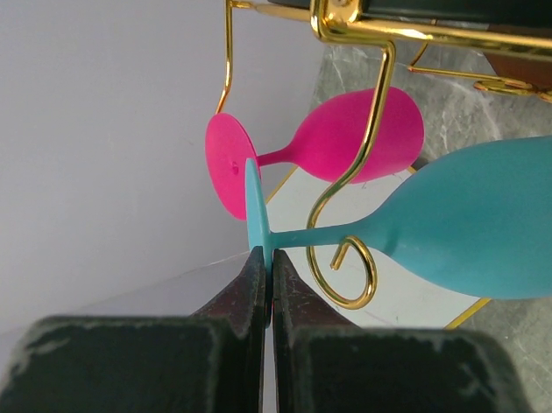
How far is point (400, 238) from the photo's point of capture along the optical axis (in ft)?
0.498

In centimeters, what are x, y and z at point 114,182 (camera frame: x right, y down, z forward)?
(-24.1, -3.6, 50.8)

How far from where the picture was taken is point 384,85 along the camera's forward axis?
0.395 ft

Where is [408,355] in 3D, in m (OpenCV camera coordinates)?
(0.013, 0.014, 0.033)

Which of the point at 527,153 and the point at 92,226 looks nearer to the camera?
the point at 527,153

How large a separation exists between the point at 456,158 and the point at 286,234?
8.5cm

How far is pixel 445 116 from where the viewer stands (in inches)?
15.01

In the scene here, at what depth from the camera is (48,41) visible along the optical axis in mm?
359

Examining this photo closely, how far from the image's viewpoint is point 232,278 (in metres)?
0.742

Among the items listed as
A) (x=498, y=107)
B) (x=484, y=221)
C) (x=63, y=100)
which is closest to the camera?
(x=484, y=221)

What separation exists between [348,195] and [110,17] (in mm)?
347

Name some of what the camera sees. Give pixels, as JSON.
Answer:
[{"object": "wine glass rack", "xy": [380, 110]}, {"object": "pink glass", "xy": [354, 136]}]

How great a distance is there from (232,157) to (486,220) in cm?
15.7

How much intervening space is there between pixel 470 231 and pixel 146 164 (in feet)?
1.556

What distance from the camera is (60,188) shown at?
47.0 centimetres

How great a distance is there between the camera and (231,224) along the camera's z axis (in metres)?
0.709

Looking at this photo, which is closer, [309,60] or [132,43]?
[132,43]

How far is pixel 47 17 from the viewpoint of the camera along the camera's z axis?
0.345m
